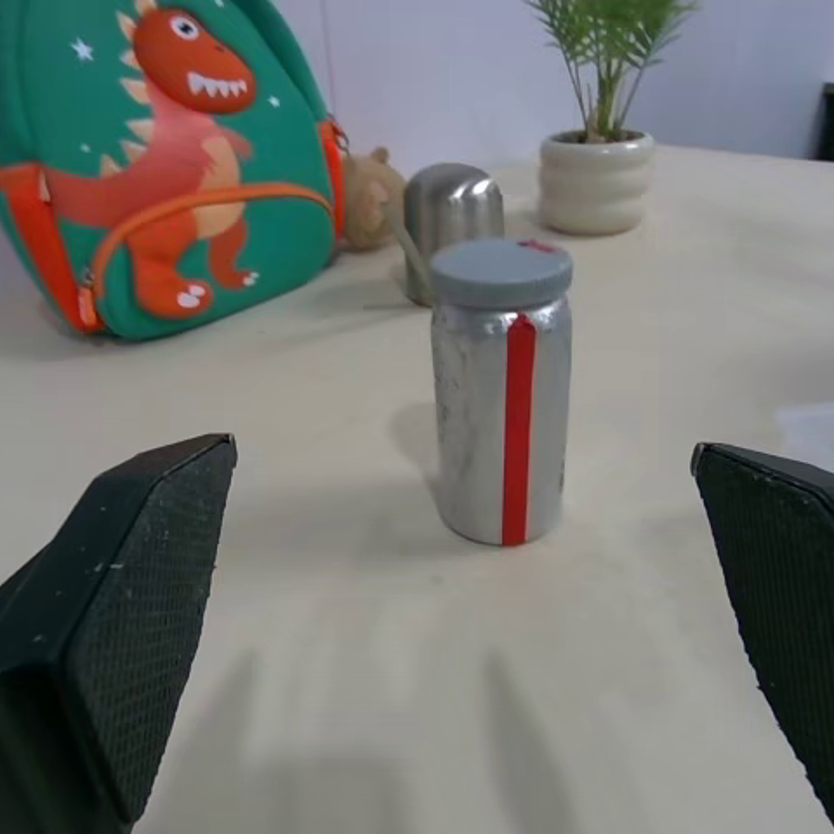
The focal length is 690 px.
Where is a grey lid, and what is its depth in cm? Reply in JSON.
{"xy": [490, 273], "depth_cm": 22.7}
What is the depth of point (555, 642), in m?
0.244
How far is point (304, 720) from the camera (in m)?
0.225
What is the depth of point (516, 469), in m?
0.259
